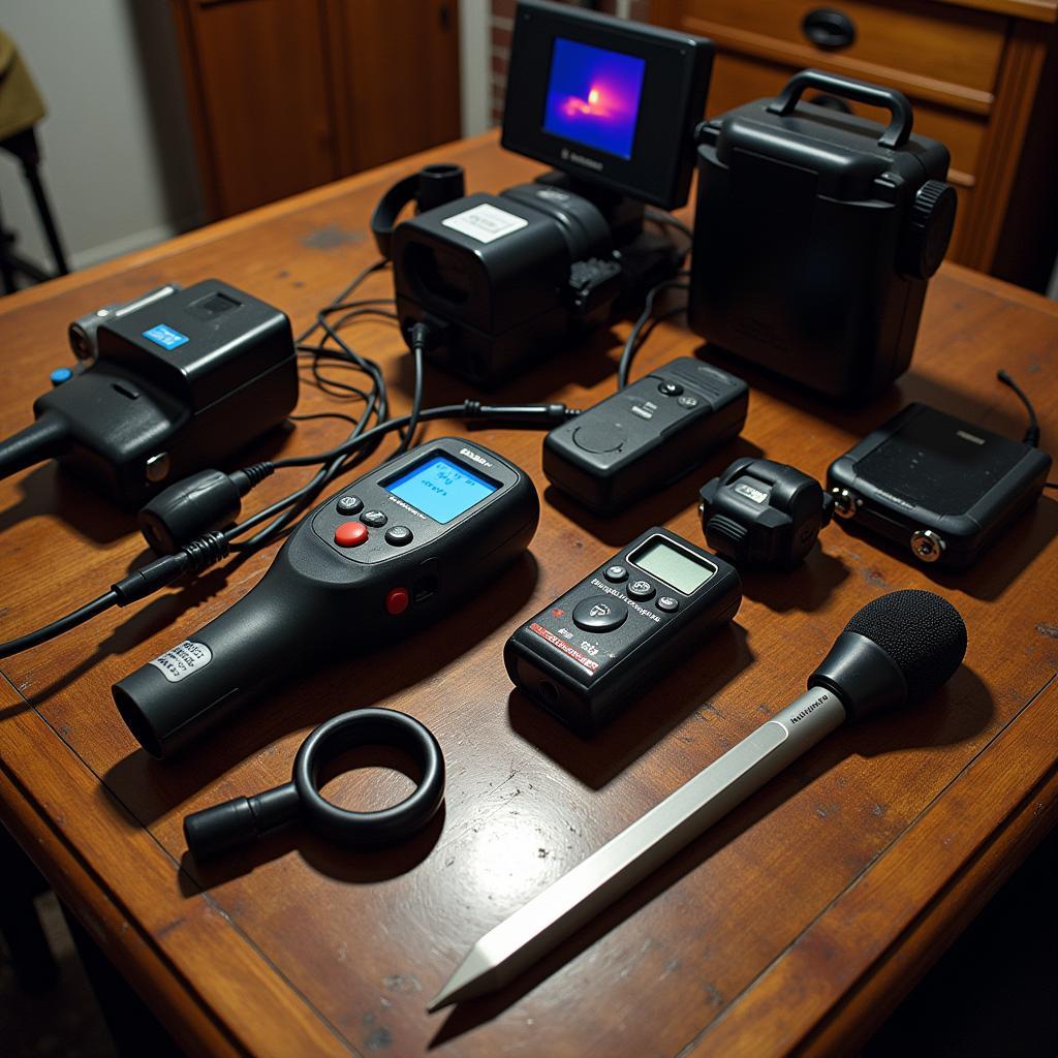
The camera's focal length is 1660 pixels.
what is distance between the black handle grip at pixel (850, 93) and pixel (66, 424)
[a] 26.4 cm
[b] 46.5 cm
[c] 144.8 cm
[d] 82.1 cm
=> b
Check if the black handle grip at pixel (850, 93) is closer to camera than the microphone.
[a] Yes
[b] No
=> b
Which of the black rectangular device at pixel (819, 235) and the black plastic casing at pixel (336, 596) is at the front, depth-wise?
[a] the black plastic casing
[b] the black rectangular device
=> a
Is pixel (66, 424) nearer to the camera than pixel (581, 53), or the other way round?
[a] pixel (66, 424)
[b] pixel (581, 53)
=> a
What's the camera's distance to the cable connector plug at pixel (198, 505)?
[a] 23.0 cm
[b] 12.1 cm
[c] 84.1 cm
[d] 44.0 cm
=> c
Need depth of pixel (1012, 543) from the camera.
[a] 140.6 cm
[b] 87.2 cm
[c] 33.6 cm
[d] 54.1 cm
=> b
